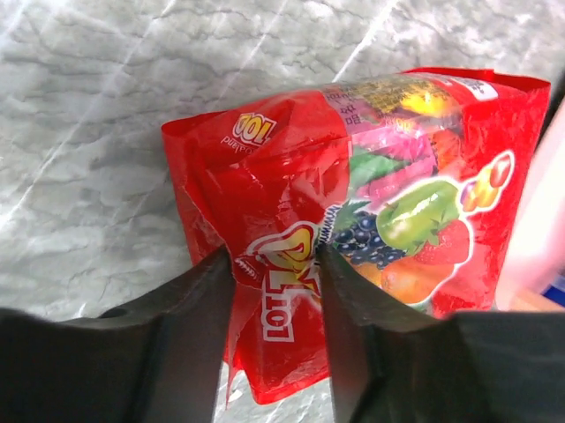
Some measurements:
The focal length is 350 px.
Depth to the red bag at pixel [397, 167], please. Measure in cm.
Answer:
13 centimetres.
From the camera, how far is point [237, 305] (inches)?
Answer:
5 inches.
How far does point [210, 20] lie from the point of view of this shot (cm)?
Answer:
13 centimetres.
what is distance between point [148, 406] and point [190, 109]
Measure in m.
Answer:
0.11 metres.
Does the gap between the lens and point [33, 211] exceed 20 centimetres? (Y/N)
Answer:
N.
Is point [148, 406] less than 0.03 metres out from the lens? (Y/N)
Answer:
N.
